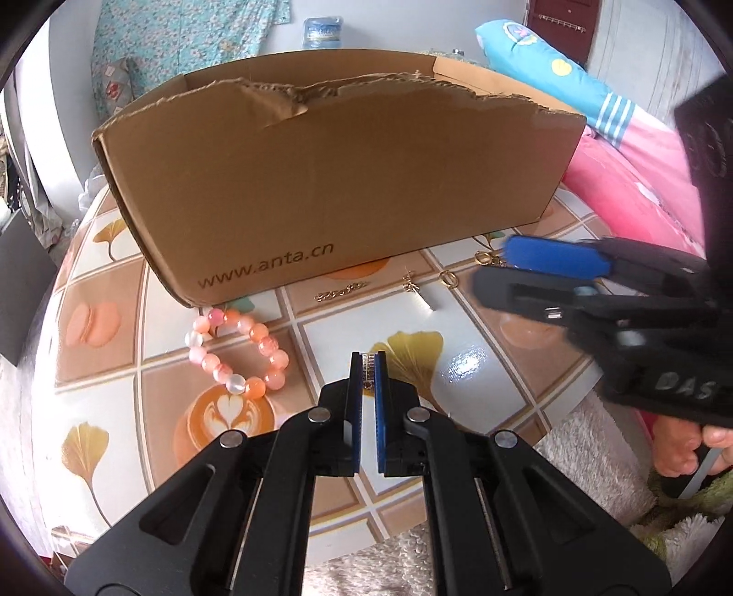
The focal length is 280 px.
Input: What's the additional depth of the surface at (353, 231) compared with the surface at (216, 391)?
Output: around 1.2 inches
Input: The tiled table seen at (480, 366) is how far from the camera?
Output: around 5.4 inches
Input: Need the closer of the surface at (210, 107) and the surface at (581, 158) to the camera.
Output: the surface at (210, 107)
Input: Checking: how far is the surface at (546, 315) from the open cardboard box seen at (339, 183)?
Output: around 4.0 inches
